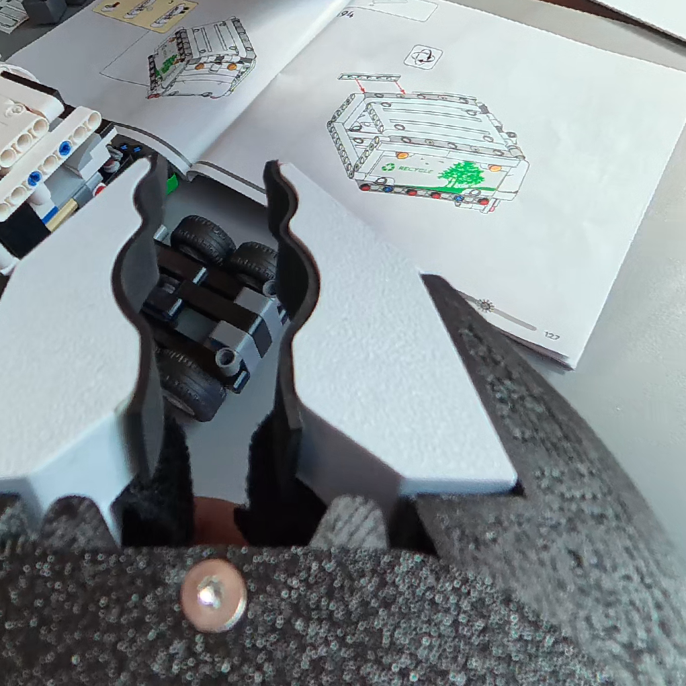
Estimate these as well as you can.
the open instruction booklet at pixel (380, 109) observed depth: 27.0 centimetres.
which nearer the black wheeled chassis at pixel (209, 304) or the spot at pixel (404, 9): The black wheeled chassis at pixel (209, 304).
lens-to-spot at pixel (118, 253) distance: 9.1 centimetres.
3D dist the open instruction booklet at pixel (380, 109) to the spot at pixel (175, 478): 19.9 centimetres.
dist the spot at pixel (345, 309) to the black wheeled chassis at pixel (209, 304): 12.2 centimetres.
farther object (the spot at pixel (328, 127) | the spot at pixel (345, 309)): The spot at pixel (328, 127).
